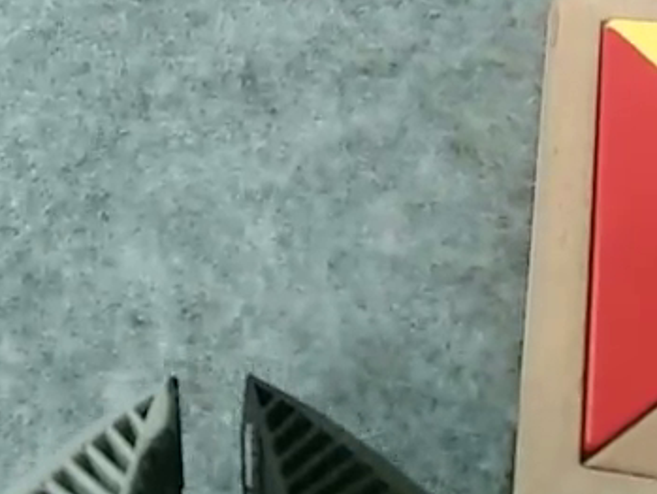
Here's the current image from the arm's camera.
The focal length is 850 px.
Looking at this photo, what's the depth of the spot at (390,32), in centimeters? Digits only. 21.8
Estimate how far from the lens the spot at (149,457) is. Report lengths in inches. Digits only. 4.3
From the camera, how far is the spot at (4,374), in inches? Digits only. 7.0
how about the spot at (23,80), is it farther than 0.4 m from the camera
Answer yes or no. no
